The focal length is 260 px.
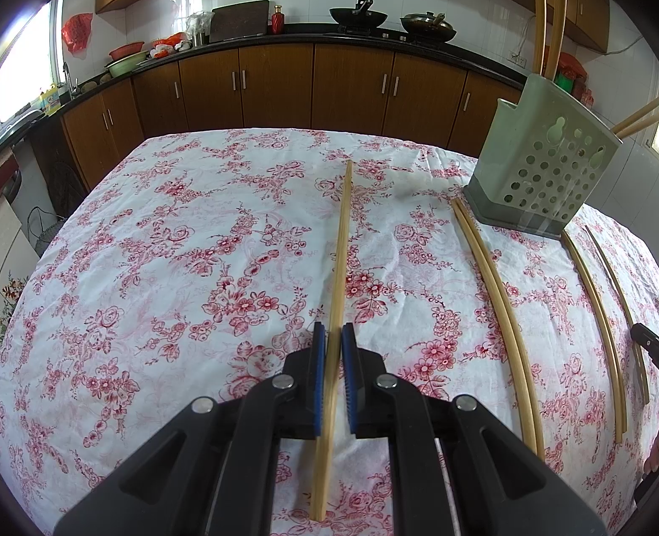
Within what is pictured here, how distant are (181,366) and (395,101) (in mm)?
1326

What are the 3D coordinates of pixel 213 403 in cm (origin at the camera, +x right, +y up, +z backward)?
(-3.5, -4.0, -6.5)

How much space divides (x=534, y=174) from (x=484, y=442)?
0.664ft

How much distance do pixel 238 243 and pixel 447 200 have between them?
179 millimetres

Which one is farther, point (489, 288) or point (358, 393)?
point (489, 288)

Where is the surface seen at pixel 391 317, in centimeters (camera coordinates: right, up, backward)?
(3.4, -2.6, -13.5)

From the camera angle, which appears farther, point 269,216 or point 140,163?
point 140,163

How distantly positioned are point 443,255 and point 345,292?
0.077 meters

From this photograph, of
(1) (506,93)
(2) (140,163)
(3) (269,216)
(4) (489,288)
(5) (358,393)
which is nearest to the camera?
(5) (358,393)

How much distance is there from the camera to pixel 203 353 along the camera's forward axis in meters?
0.114

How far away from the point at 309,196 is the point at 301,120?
3.953 feet

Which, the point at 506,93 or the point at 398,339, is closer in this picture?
the point at 398,339

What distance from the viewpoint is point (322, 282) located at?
0.146 metres

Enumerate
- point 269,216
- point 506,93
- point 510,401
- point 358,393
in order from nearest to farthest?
point 358,393 < point 510,401 < point 269,216 < point 506,93

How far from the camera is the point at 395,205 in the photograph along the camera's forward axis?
0.198 m

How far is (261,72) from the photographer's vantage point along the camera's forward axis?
3.148 feet

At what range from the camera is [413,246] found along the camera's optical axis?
170mm

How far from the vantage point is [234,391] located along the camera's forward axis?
104 millimetres

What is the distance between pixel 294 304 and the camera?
0.447 feet

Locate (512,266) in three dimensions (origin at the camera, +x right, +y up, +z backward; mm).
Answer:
(143, 1, -166)

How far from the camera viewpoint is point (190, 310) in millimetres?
128

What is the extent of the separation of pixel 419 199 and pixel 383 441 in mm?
183

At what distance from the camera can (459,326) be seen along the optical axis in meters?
0.133
